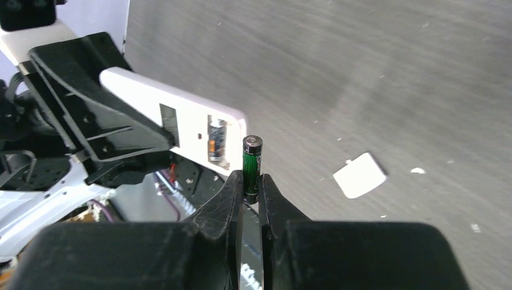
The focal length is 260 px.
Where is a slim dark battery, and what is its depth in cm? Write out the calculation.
Pixel: (253, 142)
Endpoints: (252, 135), (252, 203)
Size in pixels = 203 - 135 = 68 px
Actual size ≈ 3.5 cm
Depth = focal length * actual size / size in pixels = 260 * 3.5 / 68 = 13.4 cm
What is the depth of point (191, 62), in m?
0.433
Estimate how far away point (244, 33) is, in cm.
35.2
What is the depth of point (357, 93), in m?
0.273
